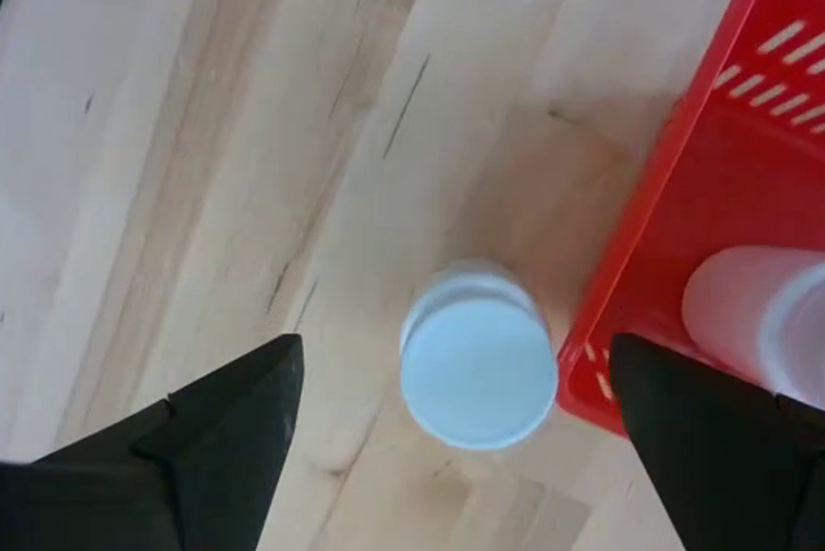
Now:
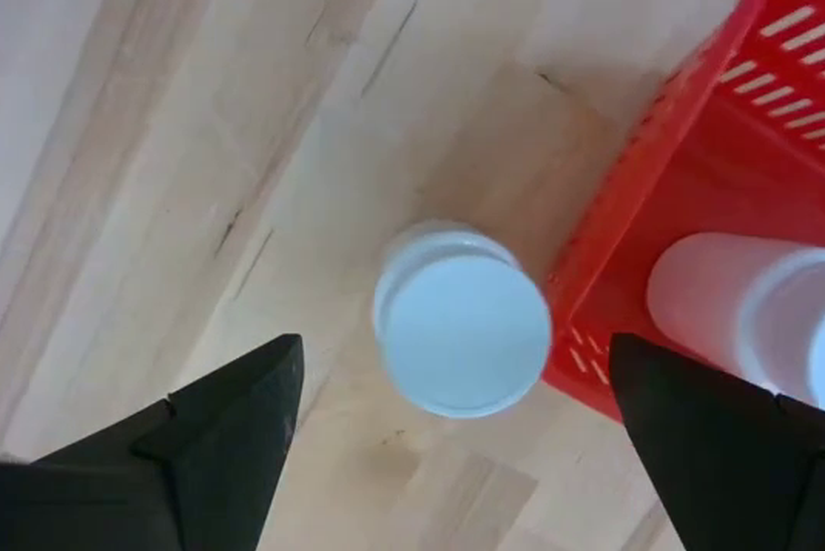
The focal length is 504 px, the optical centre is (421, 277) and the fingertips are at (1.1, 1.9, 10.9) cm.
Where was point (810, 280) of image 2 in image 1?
out of view
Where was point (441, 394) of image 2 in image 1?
[460, 428]
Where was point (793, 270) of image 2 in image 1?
[814, 283]
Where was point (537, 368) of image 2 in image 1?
[549, 397]
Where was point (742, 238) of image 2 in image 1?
[771, 251]
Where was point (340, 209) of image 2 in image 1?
[375, 257]
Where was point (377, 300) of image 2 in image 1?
[402, 341]
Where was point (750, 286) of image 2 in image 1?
[774, 299]
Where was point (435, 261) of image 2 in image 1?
[448, 304]
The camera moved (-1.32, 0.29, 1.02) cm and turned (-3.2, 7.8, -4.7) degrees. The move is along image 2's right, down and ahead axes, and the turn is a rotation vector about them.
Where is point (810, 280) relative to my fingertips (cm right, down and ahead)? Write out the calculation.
Same point in image 1: out of view, so can't triangulate
Depth ≈ 11.5 cm
Right of the camera = (x - centre x) * depth / focal length = (810 - 421) * 11.5 / 504 = 8.9 cm
Down from the camera = (y - centre y) * depth / focal length = (280 - 277) * 11.5 / 504 = 0.1 cm
From the fingertips = (right, down, depth) - fingertips = (8.9, 0.1, 11.5) - (1.1, 1.9, 10.9) = (7.8, -1.8, 0.6) cm
Between the fingers? no
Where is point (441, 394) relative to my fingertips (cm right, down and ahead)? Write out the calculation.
Same point in image 1: (460, 428)
Lens distortion: small
Without the rotation = (460, 428) rotated by (3.2, -7.8, 4.7) degrees = (380, 398)
Disparity in x = 380 - 441 = -61 px
Pixels from centre = 380 - 421 = -41 px
Depth = (focal length * move right - pixels from centre * move ahead) / disparity = (504 * (-1.32) - (-41) * 1.02) / (-61) = (-665.28 - (-41.82)) / (-61) = -623.46 / (-61) = 10.2 cm
Right of the camera = (x - centre x) * depth / focal length = (441 - 421) * 10.2 / 504 = 0.4 cm
Down from the camera = (y - centre y) * depth / focal length = (394 - 277) * 10.2 / 504 = 2.4 cm
From the fingertips = (right, down, depth) - fingertips = (0.4, 2.4, 10.2) - (1.1, 1.9, 10.9) = (-0.7, 0.5, -0.7) cm
Between the fingers? yes
